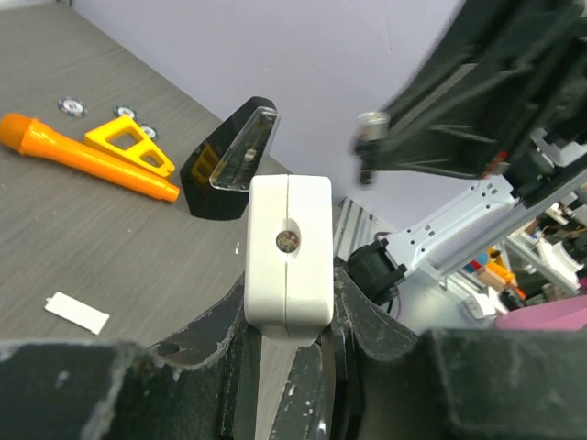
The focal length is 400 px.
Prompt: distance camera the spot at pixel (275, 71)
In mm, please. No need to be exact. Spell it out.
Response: Seven hundred ninety-two millimetres.

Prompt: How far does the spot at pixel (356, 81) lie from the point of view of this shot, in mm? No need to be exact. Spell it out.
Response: Seven hundred sixty millimetres.

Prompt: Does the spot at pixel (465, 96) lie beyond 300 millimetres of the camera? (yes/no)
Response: No.

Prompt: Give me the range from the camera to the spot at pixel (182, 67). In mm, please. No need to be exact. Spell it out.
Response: Eight hundred thirty-six millimetres.

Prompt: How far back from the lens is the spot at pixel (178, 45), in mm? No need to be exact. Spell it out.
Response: Eight hundred fourteen millimetres.

